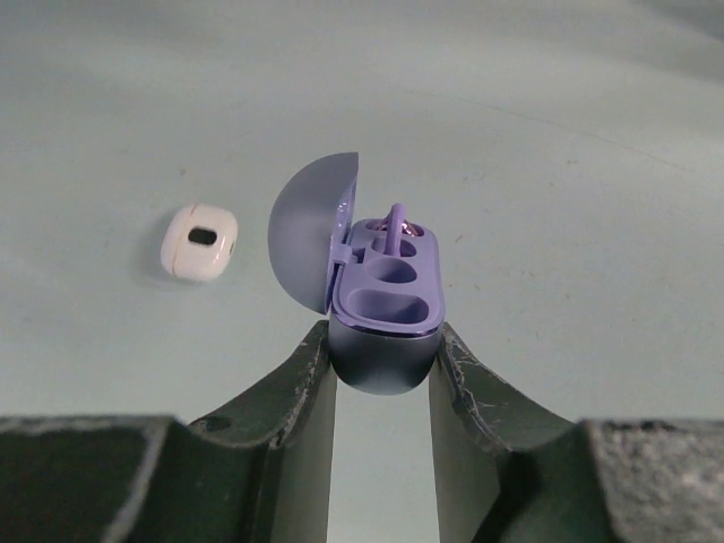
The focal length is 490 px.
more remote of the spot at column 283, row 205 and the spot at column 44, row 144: the spot at column 44, row 144
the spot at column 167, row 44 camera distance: 423 millimeters
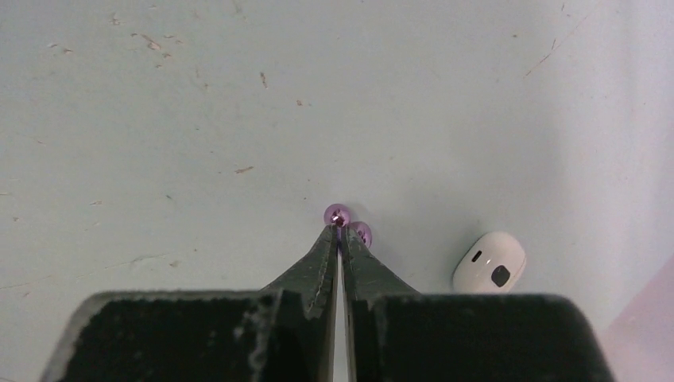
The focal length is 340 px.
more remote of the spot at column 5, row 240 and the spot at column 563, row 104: the spot at column 563, row 104
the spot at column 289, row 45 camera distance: 133 millimeters
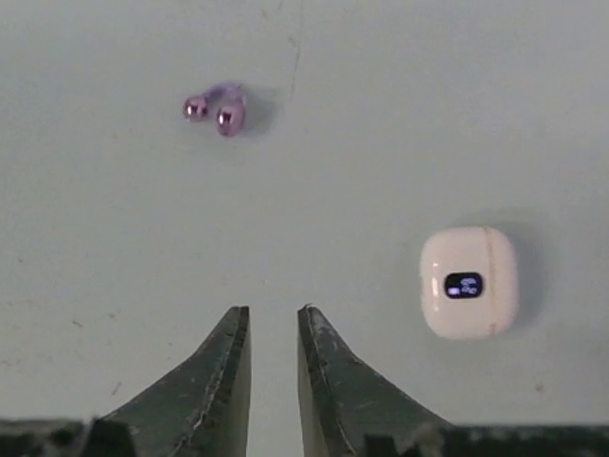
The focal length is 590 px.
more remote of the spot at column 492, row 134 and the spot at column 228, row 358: the spot at column 492, row 134
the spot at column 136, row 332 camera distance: 287 millimeters
